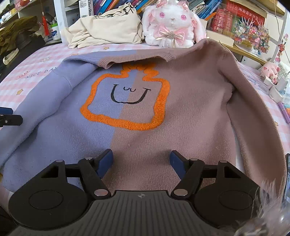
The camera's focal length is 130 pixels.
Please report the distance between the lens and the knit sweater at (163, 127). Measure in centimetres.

18.1

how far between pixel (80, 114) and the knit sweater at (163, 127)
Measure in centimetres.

12.7

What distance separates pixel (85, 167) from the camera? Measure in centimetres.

7.9

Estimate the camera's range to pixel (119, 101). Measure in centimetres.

21.4

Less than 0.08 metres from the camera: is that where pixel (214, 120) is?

No

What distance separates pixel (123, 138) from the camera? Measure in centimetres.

17.3

